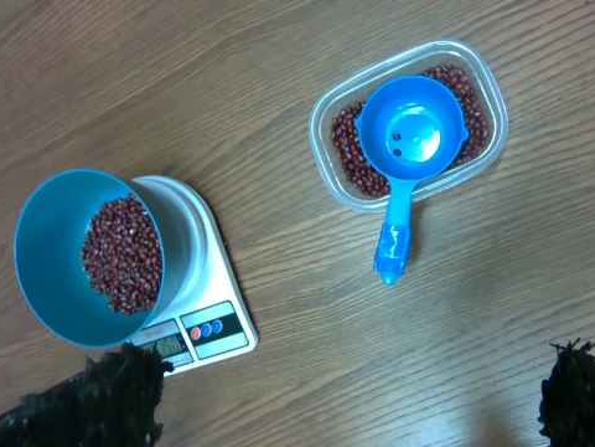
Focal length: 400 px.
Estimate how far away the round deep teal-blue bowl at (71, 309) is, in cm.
37.7
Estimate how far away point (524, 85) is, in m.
0.380
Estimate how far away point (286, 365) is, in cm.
44.7
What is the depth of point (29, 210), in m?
0.381
